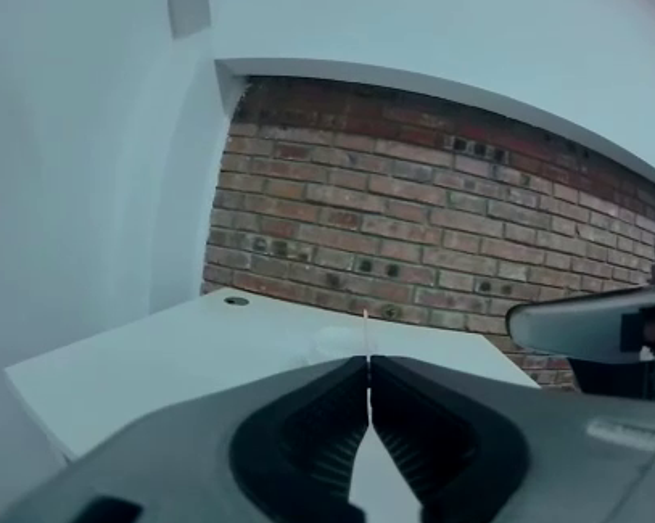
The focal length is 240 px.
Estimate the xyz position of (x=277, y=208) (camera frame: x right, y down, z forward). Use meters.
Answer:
(-0.147, -0.153, 0.695)

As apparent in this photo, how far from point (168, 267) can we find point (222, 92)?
1.753ft

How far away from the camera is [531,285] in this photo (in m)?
0.599

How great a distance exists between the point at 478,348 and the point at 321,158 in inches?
26.59

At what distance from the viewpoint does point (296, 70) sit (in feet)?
1.855

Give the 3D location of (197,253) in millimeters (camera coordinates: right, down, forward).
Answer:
(-402, -21, 716)

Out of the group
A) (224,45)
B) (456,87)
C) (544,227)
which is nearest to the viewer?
(456,87)

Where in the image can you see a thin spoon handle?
(366,335)

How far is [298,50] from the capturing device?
502 millimetres

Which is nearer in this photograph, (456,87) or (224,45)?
(456,87)

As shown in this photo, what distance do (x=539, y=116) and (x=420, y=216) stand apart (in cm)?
46.1

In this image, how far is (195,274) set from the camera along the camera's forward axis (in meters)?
0.726

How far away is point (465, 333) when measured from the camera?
2.067ft

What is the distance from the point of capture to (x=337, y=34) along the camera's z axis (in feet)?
1.577

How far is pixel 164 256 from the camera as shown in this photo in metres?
0.600

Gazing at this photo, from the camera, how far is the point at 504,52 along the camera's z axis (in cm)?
41.1

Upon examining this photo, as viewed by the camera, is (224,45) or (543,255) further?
(543,255)

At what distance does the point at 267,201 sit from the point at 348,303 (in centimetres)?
37.6
